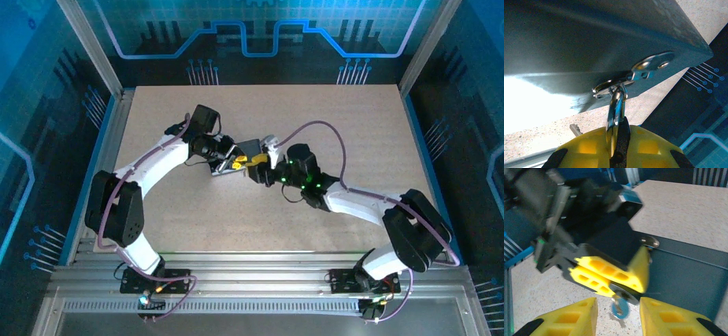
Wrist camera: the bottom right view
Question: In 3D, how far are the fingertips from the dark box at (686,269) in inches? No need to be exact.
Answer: 3

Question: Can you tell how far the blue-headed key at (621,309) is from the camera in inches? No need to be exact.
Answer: 5

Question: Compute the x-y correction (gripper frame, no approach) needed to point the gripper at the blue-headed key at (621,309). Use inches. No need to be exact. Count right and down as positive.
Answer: (0, 1)

